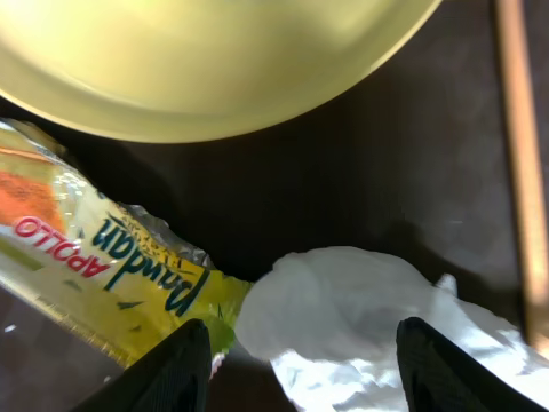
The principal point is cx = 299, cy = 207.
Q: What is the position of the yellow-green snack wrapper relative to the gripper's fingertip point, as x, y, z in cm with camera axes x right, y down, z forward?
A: (-6.3, -1.7, 2.6)
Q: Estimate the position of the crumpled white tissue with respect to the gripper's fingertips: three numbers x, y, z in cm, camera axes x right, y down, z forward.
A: (1.3, -0.6, 0.7)
